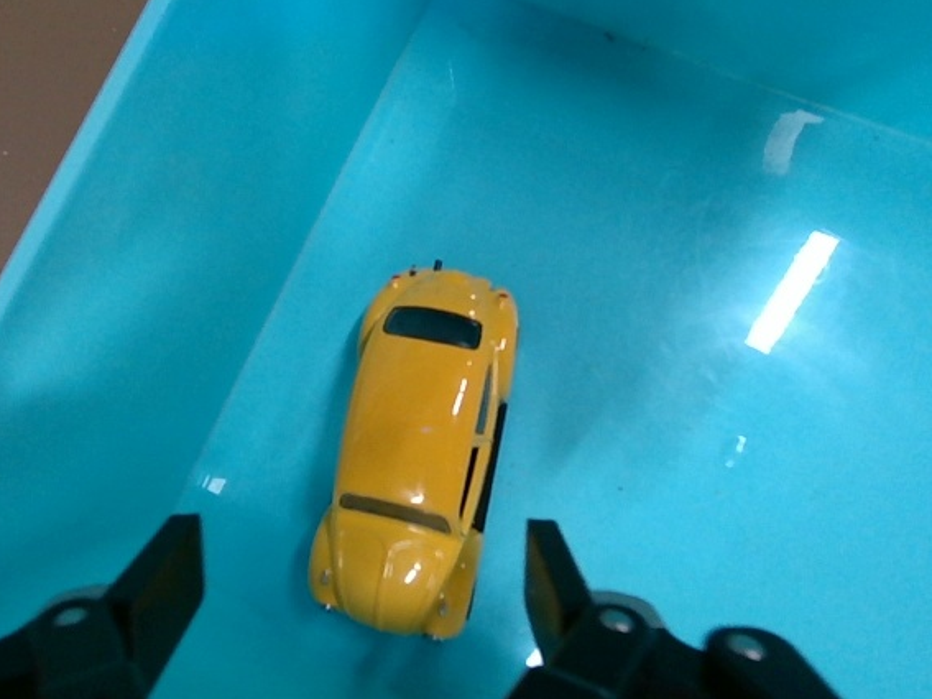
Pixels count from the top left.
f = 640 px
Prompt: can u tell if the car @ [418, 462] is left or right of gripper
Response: Confirmed: right.

